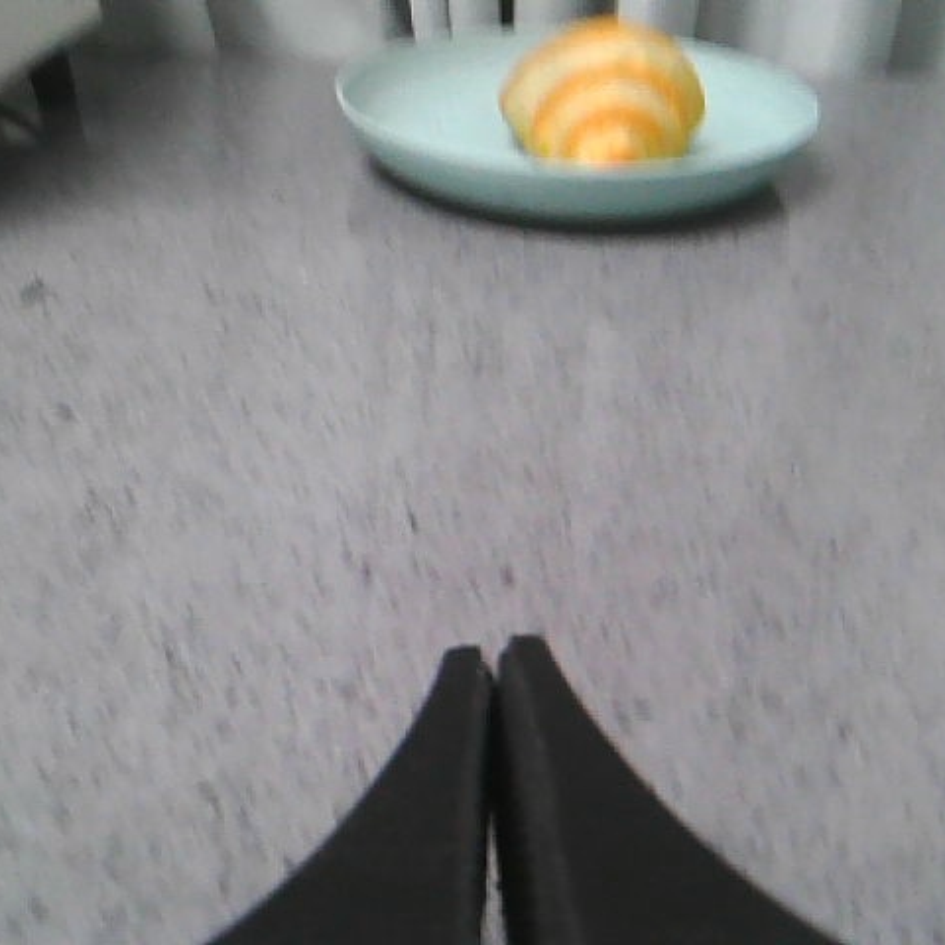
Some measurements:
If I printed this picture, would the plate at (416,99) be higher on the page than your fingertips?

Yes

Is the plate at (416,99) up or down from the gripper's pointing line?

Up

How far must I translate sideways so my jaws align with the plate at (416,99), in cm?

Left: 3.4 centimeters

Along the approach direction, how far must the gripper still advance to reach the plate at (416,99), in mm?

389 millimeters

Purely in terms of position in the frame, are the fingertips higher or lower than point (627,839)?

Higher

